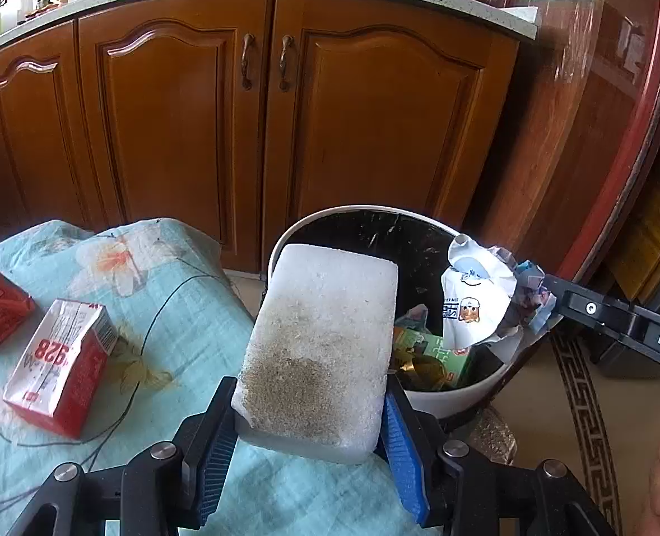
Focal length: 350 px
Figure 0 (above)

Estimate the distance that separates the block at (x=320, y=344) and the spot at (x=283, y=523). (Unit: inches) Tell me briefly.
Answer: Just about 4.0 in.
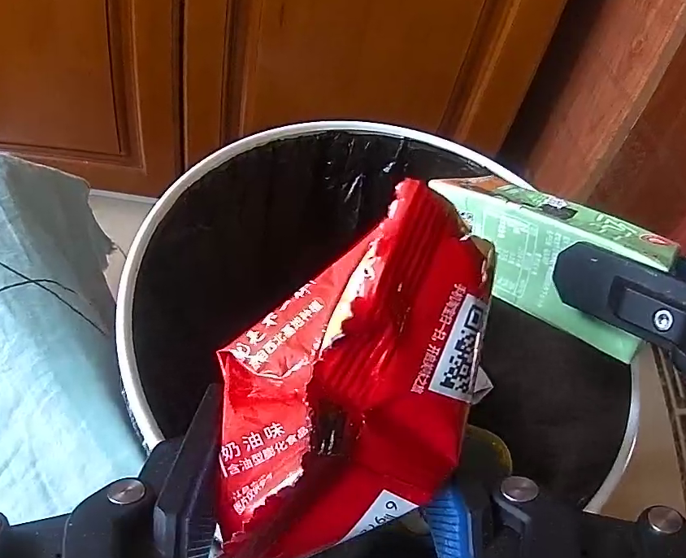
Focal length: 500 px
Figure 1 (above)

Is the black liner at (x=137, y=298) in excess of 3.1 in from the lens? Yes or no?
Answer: Yes.
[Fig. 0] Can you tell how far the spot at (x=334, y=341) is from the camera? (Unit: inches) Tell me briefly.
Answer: Around 4.8 in.
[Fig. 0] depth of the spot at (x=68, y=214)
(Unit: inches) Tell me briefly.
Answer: Depth: 31.7 in.
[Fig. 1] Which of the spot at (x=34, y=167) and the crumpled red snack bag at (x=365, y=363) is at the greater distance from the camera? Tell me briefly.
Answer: The more distant is the spot at (x=34, y=167).
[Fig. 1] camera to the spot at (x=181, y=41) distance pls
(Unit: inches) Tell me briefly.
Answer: It's 22.1 in away.
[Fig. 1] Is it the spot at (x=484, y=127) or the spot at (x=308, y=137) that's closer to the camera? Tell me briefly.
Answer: The spot at (x=308, y=137) is closer.
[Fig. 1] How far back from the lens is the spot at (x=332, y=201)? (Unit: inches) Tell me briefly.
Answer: 9.8 in.
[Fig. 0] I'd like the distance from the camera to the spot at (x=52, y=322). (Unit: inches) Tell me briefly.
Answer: 6.9 in.
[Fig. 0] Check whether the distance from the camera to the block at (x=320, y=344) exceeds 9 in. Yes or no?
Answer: No.
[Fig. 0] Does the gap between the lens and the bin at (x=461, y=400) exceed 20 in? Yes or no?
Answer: No.
